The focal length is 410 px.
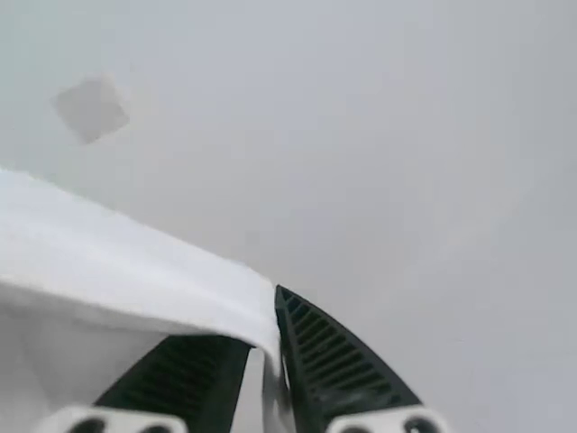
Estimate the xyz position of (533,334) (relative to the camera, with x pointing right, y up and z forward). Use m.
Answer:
(0.259, -0.128, 0.447)

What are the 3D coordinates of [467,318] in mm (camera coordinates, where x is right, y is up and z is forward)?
(181, -108, 433)

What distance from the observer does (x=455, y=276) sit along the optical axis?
1.400 feet

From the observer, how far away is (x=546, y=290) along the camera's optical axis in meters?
0.445

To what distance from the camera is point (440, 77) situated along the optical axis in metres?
0.398

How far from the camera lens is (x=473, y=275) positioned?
430 mm

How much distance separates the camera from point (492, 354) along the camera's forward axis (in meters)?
0.442

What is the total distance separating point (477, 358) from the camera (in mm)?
439

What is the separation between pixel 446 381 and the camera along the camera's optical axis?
0.436m

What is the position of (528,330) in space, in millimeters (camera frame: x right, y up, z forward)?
(253, -124, 446)

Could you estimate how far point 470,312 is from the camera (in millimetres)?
433

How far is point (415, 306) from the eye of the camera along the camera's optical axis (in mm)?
422
